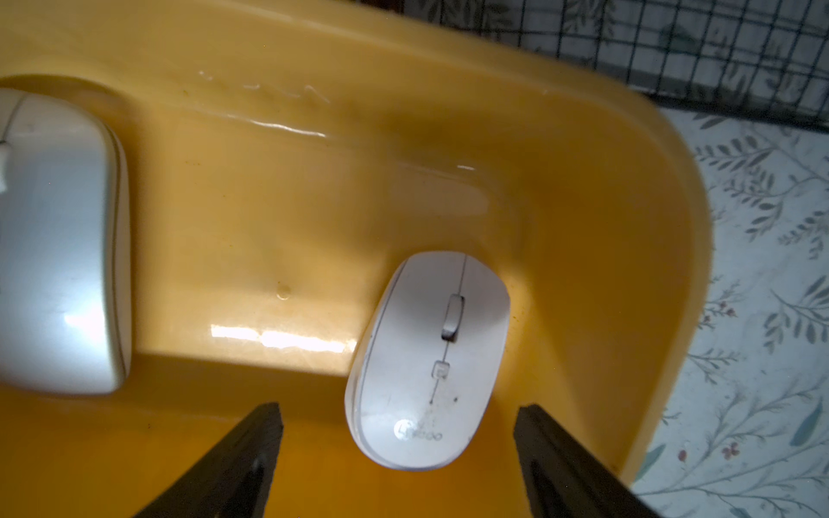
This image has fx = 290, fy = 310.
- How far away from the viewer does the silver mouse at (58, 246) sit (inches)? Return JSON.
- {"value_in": 3.7}
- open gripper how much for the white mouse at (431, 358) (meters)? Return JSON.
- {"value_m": 0.058}
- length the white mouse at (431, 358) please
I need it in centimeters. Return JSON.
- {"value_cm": 9.3}
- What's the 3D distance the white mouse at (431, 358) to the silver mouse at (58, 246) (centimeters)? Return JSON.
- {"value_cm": 13.4}
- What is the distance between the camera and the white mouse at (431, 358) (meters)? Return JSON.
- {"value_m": 0.123}
